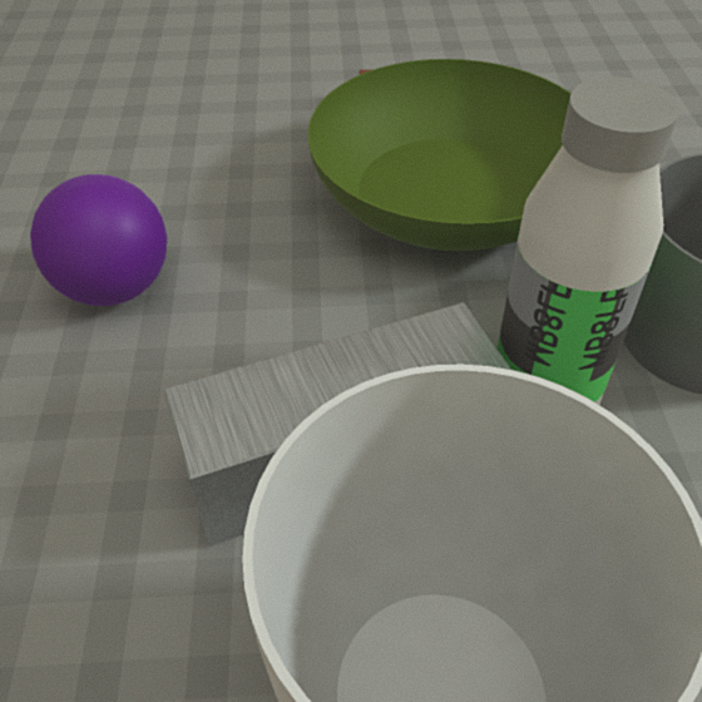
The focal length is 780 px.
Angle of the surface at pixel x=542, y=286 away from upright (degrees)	0
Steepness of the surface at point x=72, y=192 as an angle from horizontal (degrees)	10
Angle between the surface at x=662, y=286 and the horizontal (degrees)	86
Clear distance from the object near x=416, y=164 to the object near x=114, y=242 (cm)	7
